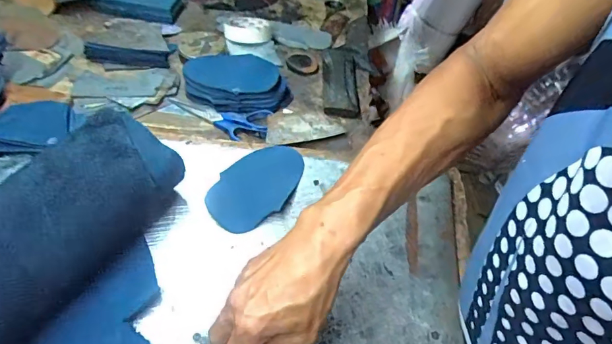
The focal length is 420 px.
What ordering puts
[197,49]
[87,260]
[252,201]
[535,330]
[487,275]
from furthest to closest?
[197,49] > [252,201] > [87,260] > [487,275] > [535,330]

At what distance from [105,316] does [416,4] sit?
6.676ft

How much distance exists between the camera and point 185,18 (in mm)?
808

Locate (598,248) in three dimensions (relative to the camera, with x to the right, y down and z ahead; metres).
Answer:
(0.136, 0.036, 0.196)

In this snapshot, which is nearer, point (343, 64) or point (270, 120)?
point (270, 120)

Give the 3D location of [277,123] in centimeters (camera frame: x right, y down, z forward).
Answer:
(-4.0, -6.9, 59.4)

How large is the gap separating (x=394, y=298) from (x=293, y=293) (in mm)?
162

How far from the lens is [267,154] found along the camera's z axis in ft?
1.760

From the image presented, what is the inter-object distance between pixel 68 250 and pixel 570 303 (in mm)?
381

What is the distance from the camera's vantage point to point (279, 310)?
305 mm

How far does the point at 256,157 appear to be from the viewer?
53.2cm

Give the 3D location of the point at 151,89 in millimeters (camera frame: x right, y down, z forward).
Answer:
(-230, -122, 625)

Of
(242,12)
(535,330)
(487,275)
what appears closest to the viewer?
(535,330)

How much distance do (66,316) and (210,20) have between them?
601 millimetres

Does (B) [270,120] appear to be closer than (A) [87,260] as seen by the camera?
No

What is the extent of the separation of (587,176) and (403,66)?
909 millimetres

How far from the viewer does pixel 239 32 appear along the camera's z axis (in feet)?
2.410

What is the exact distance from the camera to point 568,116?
227 mm

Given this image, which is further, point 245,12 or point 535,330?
point 245,12

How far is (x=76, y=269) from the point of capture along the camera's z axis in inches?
14.95

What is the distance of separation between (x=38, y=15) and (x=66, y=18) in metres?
0.041

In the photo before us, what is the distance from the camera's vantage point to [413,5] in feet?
6.794

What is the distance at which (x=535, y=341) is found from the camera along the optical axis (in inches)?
10.26
